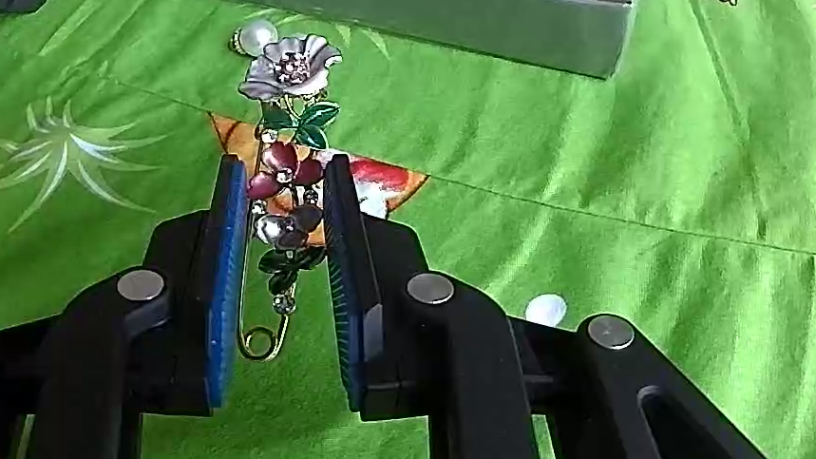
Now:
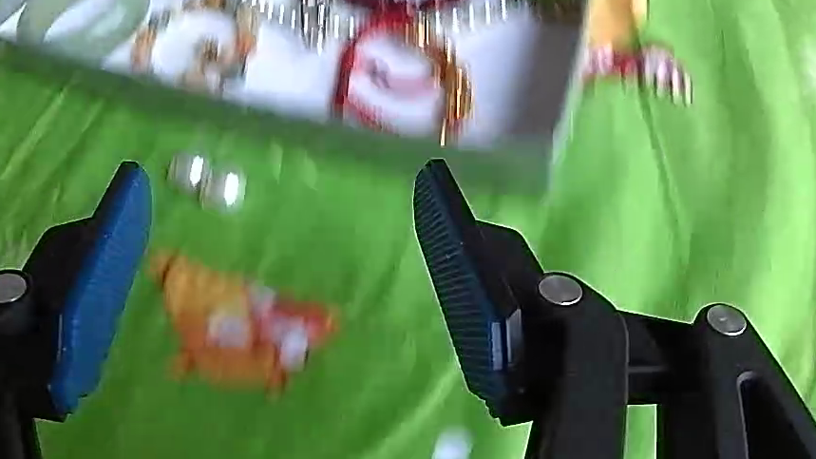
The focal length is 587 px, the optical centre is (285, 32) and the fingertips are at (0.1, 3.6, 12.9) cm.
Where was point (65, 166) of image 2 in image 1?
[114, 41]
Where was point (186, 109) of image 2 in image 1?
out of view
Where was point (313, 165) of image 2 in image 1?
[382, 34]
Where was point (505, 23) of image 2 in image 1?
out of view
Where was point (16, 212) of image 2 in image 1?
[58, 86]
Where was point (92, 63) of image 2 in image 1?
out of view
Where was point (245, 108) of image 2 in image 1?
out of view
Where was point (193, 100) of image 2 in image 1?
out of view
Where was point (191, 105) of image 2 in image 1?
out of view
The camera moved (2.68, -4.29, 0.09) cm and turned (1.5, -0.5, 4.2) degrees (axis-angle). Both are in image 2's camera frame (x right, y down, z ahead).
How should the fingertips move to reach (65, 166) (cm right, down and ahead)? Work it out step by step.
Same point in image 1: (114, 41)
Lens distortion: too large to triangulate
Estimated depth ≈ 23.7 cm
Right of the camera ≈ -9.5 cm
Down from the camera ≈ 5.8 cm
From the fingertips = (right, down, depth) - fingertips = (-9.5, 5.8, 23.7) - (0.1, 3.6, 12.9) = (-9.6, 2.2, 10.8) cm
Between the fingers? no
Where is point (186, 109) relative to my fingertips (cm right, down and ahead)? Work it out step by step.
Same point in image 1: out of view, so can't triangulate
Estimated depth ≈ 22.7 cm
Right of the camera = (x - centre x) × depth / focal length = (186 - 285) × 22.7 / 587 = -3.8 cm
Down from the camera = (y - centre y) × depth / focal length = (109 - 32) × 22.7 / 587 = 3.0 cm
From the fingertips = (right, down, depth) - fingertips = (-3.8, 3.0, 22.7) - (0.1, 3.6, 12.9) = (-3.9, -0.6, 9.8) cm
Between the fingers? no
